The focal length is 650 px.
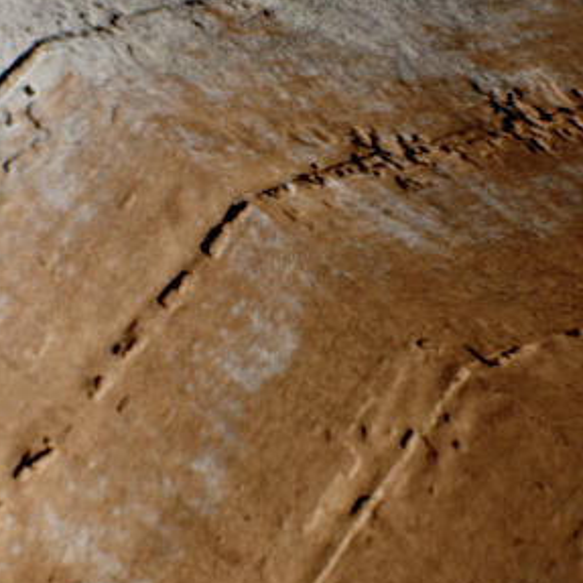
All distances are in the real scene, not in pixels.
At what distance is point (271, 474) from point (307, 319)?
0.60 feet

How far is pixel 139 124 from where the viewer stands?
81cm

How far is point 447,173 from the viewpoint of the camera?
830 millimetres

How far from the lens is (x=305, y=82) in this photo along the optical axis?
2.72 feet

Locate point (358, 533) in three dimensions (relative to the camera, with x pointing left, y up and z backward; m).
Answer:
(-0.08, -0.27, -0.78)

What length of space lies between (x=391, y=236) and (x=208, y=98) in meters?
0.29

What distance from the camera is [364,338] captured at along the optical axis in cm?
80

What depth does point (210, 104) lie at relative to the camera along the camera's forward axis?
818 mm

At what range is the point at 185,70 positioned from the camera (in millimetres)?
820

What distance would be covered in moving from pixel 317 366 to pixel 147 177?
314mm

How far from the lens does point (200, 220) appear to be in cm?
80

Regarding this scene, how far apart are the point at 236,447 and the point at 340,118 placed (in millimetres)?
428

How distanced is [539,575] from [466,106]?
58cm

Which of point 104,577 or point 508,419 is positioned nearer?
point 104,577

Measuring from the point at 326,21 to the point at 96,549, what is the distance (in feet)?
2.31

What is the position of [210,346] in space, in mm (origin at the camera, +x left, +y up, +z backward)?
(98, -62, -786)

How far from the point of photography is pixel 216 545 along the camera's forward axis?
0.76m

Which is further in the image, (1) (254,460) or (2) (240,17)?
(2) (240,17)

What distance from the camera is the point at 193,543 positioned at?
76 cm

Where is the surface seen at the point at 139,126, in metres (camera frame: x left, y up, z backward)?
(0.19, 0.21, -0.81)
